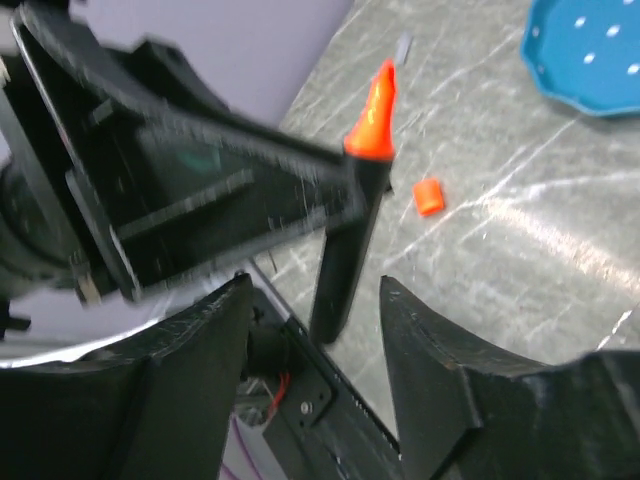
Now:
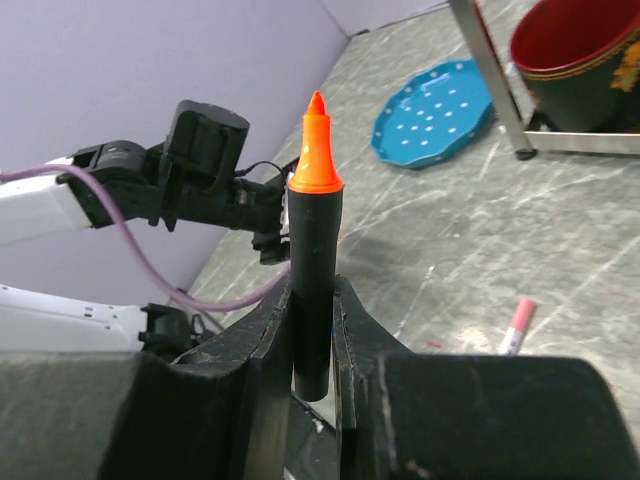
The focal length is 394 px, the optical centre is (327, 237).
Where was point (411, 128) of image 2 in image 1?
[606, 30]
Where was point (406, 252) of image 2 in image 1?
[575, 272]
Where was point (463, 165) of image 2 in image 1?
out of view
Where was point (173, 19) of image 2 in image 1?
out of view
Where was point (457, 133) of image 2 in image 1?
out of view
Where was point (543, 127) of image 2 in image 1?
out of view
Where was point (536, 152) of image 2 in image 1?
out of view
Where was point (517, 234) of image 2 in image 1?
out of view
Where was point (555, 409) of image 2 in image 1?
on the gripper
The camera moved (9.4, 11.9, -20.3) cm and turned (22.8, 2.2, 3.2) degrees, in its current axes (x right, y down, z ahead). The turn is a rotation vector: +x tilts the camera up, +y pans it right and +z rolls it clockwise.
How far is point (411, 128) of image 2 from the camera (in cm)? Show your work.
Match in image 1: (606, 30)
Lens distortion: small
Corrected for the turn = (606, 30) rotated by (-22.8, -2.2, -3.2) degrees = (547, 193)
Disparity in x = 547 - 411 = 136 px
Pixels from centre = 547 - 327 = 220 px
Depth = (focal length × move right - pixels from centre × move ahead) / disparity = (394 × 9.4 - 220 × (-20.3)) / 136 = (3703.6 - (-4466)) / 136 = 8169.6 / 136 = 60.1 cm
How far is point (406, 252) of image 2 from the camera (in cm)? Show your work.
Match in image 1: (575, 272)
Lens distortion: small
Corrected for the turn = (575, 272) rotated by (-22.8, -2.2, -3.2) degrees = (588, 426)
Disparity in x = 588 - 406 = 182 px
Pixels from centre = 588 - 327 = 261 px
Depth = (focal length × move right - pixels from centre × move ahead) / disparity = (394 × 9.4 - 261 × (-20.3)) / 182 = (3703.6 - (-5298.3)) / 182 = 9001.9 / 182 = 49.5 cm
